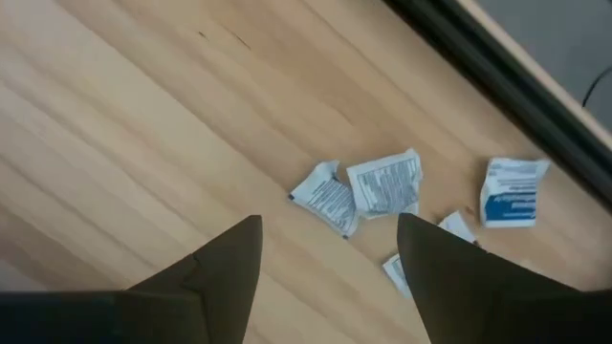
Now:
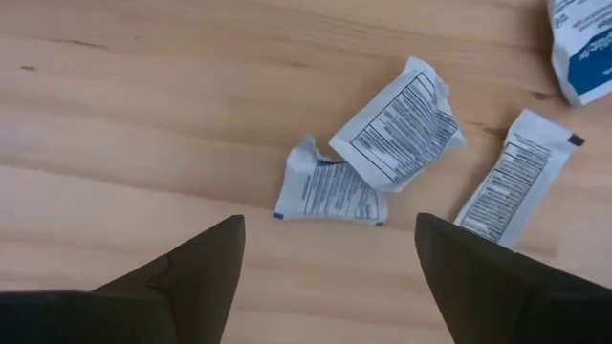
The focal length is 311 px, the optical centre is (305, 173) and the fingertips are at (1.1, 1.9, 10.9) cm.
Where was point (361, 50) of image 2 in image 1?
[386, 129]
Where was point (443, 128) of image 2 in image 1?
[409, 196]
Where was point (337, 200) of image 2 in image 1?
[331, 206]
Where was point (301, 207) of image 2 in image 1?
[308, 199]
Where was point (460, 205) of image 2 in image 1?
[392, 254]
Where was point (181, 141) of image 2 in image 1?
[257, 120]
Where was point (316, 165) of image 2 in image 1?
[331, 178]
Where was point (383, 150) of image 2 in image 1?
[373, 190]
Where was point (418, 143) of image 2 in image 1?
[393, 197]
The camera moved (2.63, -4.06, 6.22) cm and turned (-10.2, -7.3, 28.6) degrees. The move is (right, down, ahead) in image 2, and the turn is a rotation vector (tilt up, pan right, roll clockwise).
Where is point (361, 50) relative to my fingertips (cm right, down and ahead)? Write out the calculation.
Same point in image 1: (386, 129)
Lens distortion: small
Corrected for the turn = (386, 129) rotated by (10.2, 7.3, -28.6) degrees = (385, 22)
Shift in y = 22 - 50 = -28 px
Pixels from centre = 22 - 173 = -151 px
Depth = (focal length * move down - pixels from centre * move ahead) / shift = (311 * (-4.06) - (-151) * 6.22) / (-28) = (-1262.66 - (-939.22)) / (-28) = -323.44 / (-28) = 11.6 cm
Right of the camera = (x - centre x) * depth / focal length = (361 - 305) * 11.6 / 311 = 2.1 cm
Down from the camera = (y - centre y) * depth / focal length = (50 - 173) * 11.6 / 311 = -4.6 cm
Offset = (right, down, depth) - fingertips = (2.1, -4.6, 11.6) - (1.1, 1.9, 10.9) = (1.0, -6.5, 0.7) cm
Between the fingers? no
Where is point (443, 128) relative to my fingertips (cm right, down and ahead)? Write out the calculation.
Same point in image 1: (409, 196)
Lens distortion: small
Corrected for the turn = (409, 196) rotated by (10.2, 7.3, -28.6) degrees = (440, 76)
Shift in y = 76 - 128 = -52 px
Pixels from centre = 76 - 173 = -97 px
Depth = (focal length * move down - pixels from centre * move ahead) / shift = (311 * (-4.06) - (-97) * 6.22) / (-52) = (-1262.66 - (-603.34)) / (-52) = -659.32 / (-52) = 12.7 cm
Right of the camera = (x - centre x) * depth / focal length = (443 - 305) * 12.7 / 311 = 5.6 cm
Down from the camera = (y - centre y) * depth / focal length = (128 - 173) * 12.7 / 311 = -1.8 cm
Offset = (right, down, depth) - fingertips = (5.6, -1.8, 12.7) - (1.1, 1.9, 10.9) = (4.5, -3.7, 1.8) cm
Between the fingers? no
